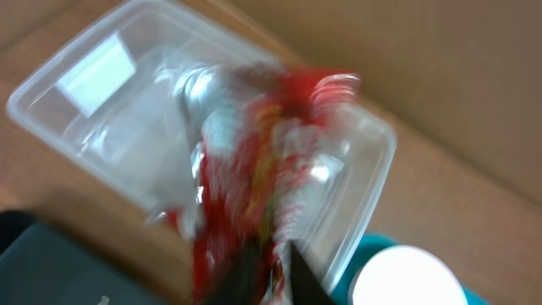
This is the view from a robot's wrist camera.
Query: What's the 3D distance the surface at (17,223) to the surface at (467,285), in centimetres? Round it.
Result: Around 52 centimetres
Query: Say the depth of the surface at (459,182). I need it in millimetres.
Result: Around 381 millimetres
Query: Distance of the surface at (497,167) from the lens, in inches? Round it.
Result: Around 15 inches
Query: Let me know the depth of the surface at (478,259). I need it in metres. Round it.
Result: Around 0.35 metres
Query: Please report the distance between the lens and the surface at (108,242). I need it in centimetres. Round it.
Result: Around 30 centimetres
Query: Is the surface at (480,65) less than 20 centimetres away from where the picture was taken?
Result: No
